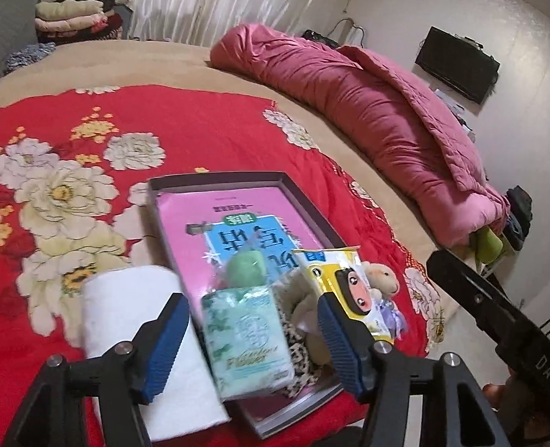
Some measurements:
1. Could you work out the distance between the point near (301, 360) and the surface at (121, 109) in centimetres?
roughly 55.8 cm
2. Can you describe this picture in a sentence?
A robot gripper reaches over a bed with a red floral cover, where a box of soft toys and packages sits near a white object, with a rolled pink quilt behind.
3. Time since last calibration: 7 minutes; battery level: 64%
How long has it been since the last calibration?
7 minutes
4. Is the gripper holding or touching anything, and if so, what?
It's hard to tell for certain, but the left finger overlaps the white object in view and nothing is clearly gripped.
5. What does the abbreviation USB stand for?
Universal Serial Bus
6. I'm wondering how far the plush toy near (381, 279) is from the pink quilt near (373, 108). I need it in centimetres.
roughly 62.8 cm
